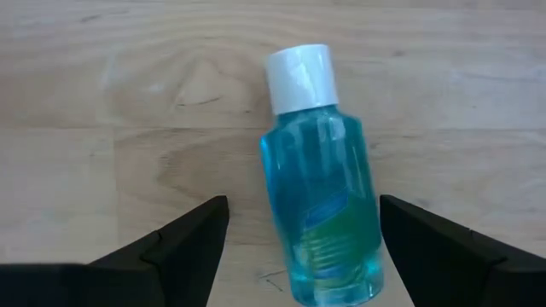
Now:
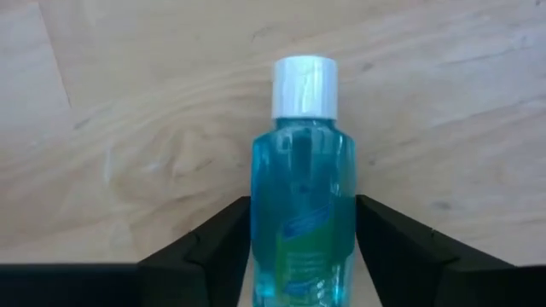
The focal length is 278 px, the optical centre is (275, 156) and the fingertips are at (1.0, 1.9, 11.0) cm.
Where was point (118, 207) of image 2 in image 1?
[107, 120]
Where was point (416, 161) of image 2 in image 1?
[416, 155]
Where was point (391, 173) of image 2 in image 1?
[391, 161]
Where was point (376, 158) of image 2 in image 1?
[379, 142]
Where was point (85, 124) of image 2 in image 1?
[94, 20]
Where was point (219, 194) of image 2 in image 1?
[218, 135]
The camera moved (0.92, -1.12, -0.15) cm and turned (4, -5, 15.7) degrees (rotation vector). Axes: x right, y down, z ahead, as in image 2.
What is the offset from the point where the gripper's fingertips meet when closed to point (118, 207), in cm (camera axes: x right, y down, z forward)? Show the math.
Match in image 1: (107, 120)
Lens distortion: small
With the camera's turn undone = (107, 120) rotated by (-4, 5, -15.7) degrees = (138, 182)
Shift in y = 182 - 207 = -25 px
Pixels from centre = 182 - 156 = 26 px
Depth = (focal length · move down - pixels from centre · move ahead) / shift = (278 · (-1.12) - 26 · (-0.15)) / (-25) = (-311.36 - (-3.9)) / (-25) = -307.46 / (-25) = 12.3 cm
Right of the camera = (x - centre x) · depth / focal length = (118 - 275) · 12.3 / 278 = -6.9 cm
Down from the camera = (y - centre y) · depth / focal length = (207 - 156) · 12.3 / 278 = 2.3 cm
From the fingertips = (right, down, depth) - fingertips = (-6.9, 2.3, 12.3) - (1.0, 1.9, 11.0) = (-7.9, 0.4, 1.3) cm
Between the fingers? no
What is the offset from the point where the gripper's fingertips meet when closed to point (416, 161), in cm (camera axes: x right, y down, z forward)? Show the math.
Match in image 1: (416, 155)
Lens distortion: small
With the camera's turn undone = (416, 155) rotated by (-4, 5, -15.7) degrees = (444, 131)
Shift in y = 131 - 161 = -30 px
Pixels from centre = 131 - 156 = -25 px
Depth = (focal length · move down - pixels from centre · move ahead) / shift = (278 · (-1.12) - (-25) · (-0.15)) / (-30) = (-311.36 - 3.75) / (-30) = -315.11 / (-30) = 10.5 cm
Right of the camera = (x - centre x) · depth / focal length = (416 - 275) · 10.5 / 278 = 5.3 cm
Down from the camera = (y - centre y) · depth / focal length = (161 - 156) · 10.5 / 278 = 0.2 cm
From the fingertips = (right, down, depth) - fingertips = (5.3, 0.2, 10.5) - (1.0, 1.9, 11.0) = (4.3, -1.7, -0.5) cm
Between the fingers? maybe
